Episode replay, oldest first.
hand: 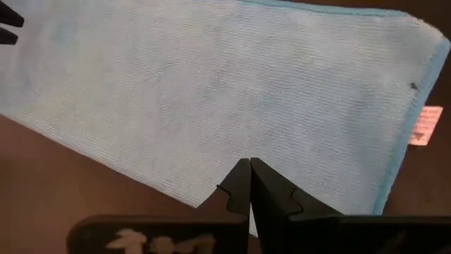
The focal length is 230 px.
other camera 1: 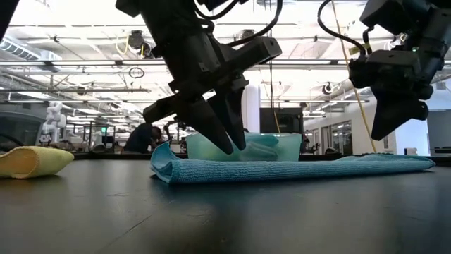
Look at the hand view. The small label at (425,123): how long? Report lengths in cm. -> 2.3 centimeters
